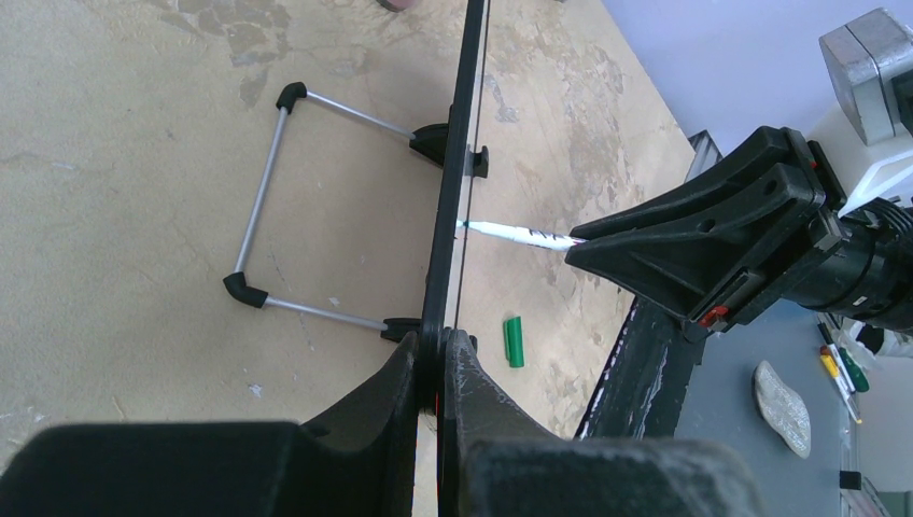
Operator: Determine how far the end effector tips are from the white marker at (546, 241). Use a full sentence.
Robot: Measured from the fingertips, the white marker at (546, 241) is 155 millimeters away.
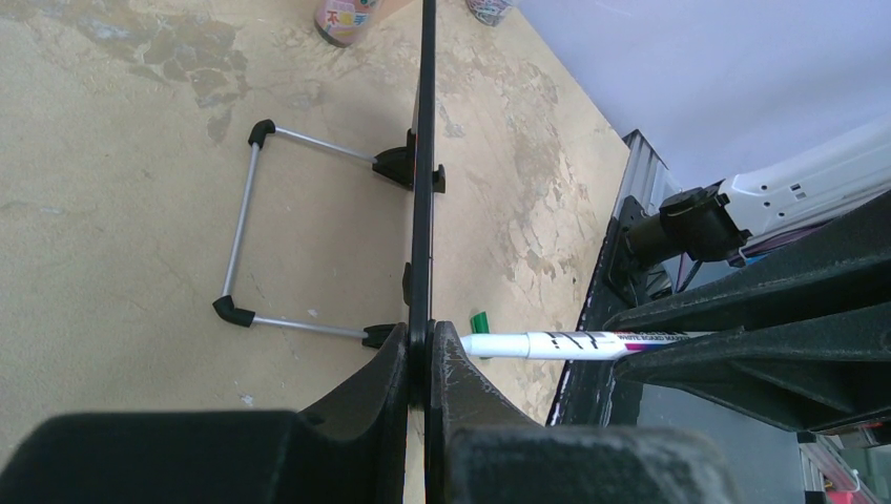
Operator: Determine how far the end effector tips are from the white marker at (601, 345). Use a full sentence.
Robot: Measured from the fingertips, the white marker at (601, 345) is 64 millimeters away.
